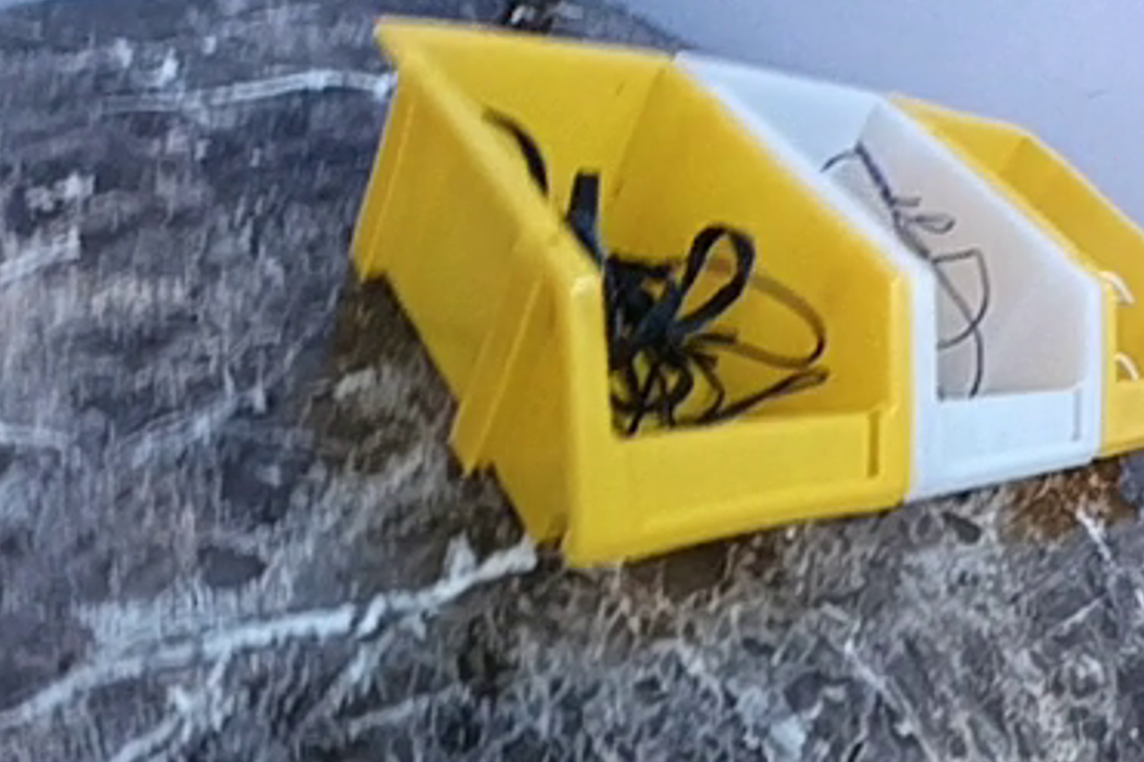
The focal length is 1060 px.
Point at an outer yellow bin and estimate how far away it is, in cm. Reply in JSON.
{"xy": [531, 328], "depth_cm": 25.1}
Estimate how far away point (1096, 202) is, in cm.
45.9
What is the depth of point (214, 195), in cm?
35.3
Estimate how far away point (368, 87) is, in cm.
45.1
